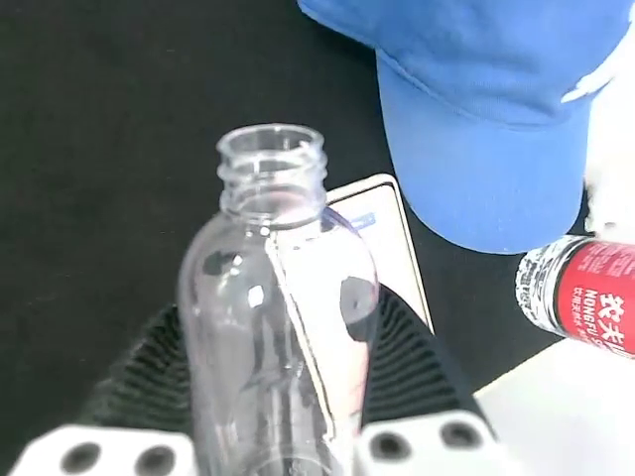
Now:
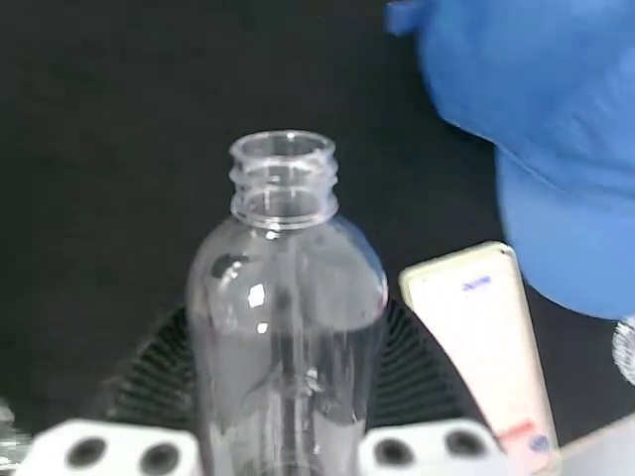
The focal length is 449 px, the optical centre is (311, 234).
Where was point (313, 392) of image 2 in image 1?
moved
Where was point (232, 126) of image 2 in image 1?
out of view
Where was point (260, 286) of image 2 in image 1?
moved
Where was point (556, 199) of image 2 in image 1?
[443, 113]
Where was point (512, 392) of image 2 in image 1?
hidden
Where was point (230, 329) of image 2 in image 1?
moved
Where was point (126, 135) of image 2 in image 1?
out of view
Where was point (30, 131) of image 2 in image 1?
out of view
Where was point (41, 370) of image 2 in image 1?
out of view
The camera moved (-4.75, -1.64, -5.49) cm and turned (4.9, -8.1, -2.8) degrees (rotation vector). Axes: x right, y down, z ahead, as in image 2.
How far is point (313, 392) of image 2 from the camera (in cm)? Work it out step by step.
In image 1: it moved, so can't triangulate
Depth by eye ≈ 10.1 cm
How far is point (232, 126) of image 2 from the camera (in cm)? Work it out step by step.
In image 1: out of view, so can't triangulate
Depth by eye ≈ 25.4 cm
